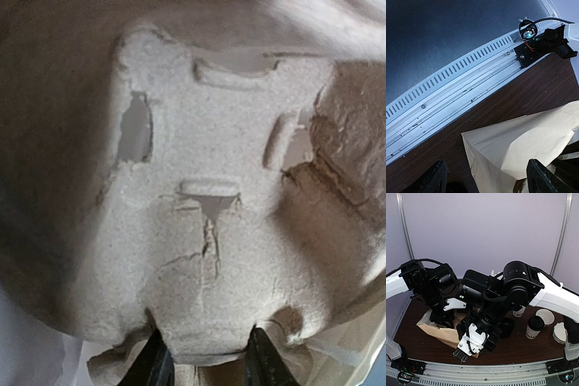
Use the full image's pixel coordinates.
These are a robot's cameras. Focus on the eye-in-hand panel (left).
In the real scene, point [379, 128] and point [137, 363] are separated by 9.4 cm, point to point.
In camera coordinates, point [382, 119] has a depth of 5.9 cm.
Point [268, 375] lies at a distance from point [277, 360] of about 0.7 cm.
